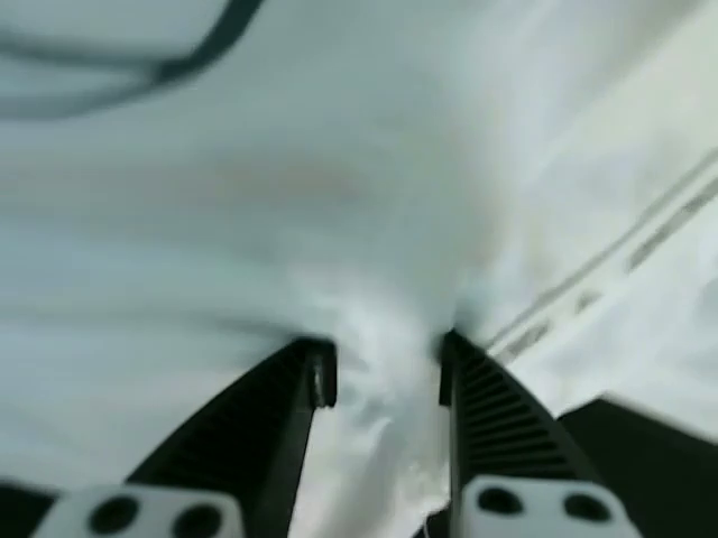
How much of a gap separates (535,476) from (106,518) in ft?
0.214

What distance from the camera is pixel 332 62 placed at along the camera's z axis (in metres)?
0.103

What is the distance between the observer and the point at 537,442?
0.090 meters

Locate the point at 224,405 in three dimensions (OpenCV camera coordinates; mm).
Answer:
(-29, 27, 101)

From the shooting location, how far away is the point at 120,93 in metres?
0.103

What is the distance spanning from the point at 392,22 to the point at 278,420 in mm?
81

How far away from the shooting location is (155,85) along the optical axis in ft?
0.337

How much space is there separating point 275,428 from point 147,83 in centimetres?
7.3

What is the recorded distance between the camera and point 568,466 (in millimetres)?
84

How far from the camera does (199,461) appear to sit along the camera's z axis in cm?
8.7

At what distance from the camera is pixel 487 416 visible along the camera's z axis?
98mm

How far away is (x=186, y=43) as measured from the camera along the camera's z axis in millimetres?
99

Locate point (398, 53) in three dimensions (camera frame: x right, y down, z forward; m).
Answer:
(0.006, -0.044, 0.103)

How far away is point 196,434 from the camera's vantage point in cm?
9.3

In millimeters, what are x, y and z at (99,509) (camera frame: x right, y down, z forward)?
(-40, 35, 74)
